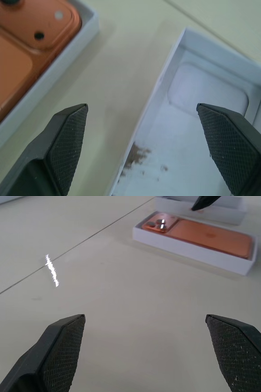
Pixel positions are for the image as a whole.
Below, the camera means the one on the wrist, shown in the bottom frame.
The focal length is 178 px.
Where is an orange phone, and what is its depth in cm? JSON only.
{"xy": [202, 235], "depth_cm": 26.9}
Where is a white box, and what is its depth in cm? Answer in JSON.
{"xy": [196, 253], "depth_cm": 25.3}
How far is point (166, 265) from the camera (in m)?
0.25
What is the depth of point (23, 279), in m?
0.22
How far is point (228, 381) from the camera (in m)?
0.08
